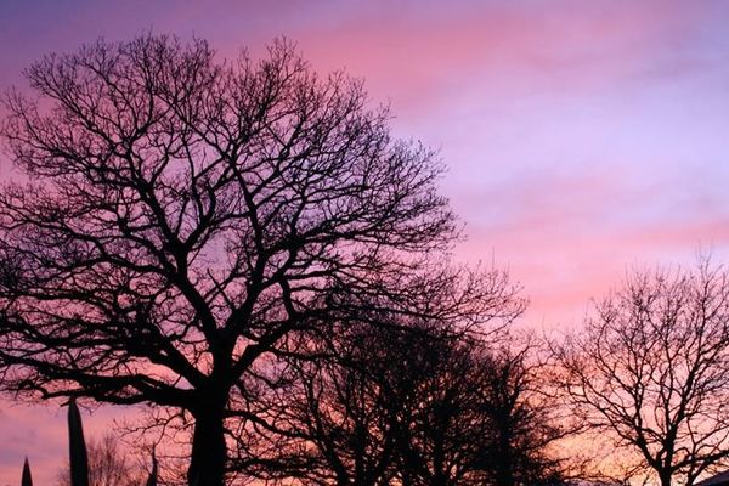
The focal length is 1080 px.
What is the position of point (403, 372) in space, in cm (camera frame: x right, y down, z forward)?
(112, 368, 3069)

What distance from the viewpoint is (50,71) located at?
24.3m

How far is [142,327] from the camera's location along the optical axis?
22438mm

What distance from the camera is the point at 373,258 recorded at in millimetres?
23812

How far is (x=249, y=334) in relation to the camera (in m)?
23.8

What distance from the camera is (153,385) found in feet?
76.8

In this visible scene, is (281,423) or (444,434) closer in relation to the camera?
(281,423)

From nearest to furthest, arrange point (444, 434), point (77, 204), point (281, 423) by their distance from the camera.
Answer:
1. point (77, 204)
2. point (281, 423)
3. point (444, 434)

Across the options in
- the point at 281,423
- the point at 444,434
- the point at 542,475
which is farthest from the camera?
the point at 542,475

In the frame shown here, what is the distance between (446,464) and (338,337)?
17269 mm

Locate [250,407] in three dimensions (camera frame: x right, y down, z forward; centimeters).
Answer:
(-278, 403, 2645)

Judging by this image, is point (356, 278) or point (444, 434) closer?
point (356, 278)

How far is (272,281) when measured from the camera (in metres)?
23.5

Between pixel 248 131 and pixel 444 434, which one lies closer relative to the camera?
pixel 248 131

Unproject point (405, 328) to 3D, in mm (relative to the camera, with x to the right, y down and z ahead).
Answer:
(868, 1826, 23031)

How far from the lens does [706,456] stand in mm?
41000

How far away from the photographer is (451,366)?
122ft

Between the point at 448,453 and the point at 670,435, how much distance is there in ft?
29.2

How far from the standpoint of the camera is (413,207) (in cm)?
2414

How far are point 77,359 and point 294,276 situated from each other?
16.1 ft

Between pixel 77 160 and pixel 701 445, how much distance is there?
1100 inches

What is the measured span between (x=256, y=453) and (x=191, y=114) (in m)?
11.3

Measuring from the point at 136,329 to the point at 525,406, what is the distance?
1058 inches
